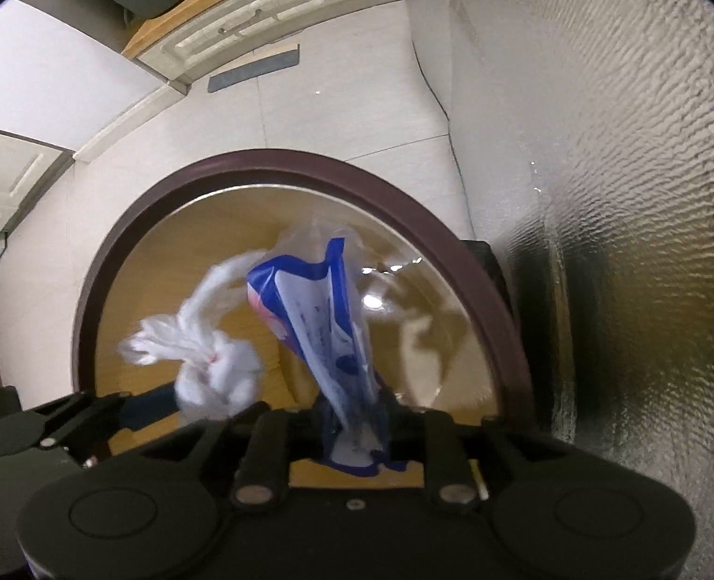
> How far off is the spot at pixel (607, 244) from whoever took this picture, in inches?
5.5 inches
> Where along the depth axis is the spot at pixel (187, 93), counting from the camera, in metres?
0.720 metres
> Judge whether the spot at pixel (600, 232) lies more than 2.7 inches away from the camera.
Yes
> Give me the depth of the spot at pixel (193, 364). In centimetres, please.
14.9 centimetres
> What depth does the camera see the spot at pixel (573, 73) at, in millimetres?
116 millimetres
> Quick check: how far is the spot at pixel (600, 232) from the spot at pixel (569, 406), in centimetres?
14.8 centimetres
